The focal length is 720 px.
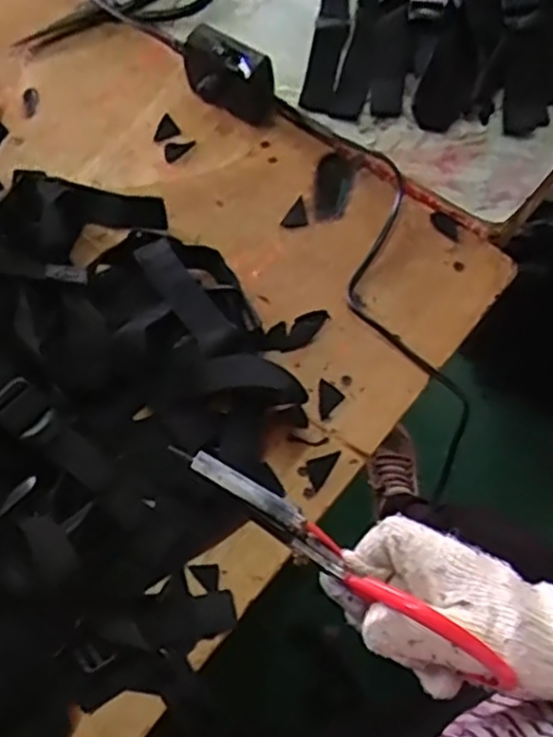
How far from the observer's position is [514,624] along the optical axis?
33.3 centimetres

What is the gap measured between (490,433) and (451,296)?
74.5 cm

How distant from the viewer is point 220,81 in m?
0.592

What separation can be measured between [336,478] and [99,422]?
0.166m

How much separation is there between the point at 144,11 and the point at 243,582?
19.23 inches

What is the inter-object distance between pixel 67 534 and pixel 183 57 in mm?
395

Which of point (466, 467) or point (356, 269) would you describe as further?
point (466, 467)

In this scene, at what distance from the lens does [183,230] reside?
0.573 metres

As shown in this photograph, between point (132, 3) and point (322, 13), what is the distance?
0.530ft

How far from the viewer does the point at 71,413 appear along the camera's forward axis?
1.545ft

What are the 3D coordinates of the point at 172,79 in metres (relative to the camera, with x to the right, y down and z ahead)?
(-0.082, -0.226, 0.627)

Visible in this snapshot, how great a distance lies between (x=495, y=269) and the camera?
1.800ft

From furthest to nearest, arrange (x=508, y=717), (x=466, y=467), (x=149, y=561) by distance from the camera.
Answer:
(x=466, y=467)
(x=149, y=561)
(x=508, y=717)

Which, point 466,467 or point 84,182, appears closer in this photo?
point 84,182

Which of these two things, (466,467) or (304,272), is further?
(466,467)

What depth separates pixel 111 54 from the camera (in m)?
0.642

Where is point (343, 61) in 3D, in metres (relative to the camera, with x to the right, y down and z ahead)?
(0.055, -0.237, 0.609)

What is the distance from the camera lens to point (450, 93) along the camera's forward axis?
1.887 ft

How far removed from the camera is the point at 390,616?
322mm

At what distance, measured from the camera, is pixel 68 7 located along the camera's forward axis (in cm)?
66.1

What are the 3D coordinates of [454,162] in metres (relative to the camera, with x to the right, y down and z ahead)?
(0.139, -0.155, 0.578)

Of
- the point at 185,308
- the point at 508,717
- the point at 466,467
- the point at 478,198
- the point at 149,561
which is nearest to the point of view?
the point at 508,717

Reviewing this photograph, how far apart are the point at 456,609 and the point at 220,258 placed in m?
0.306
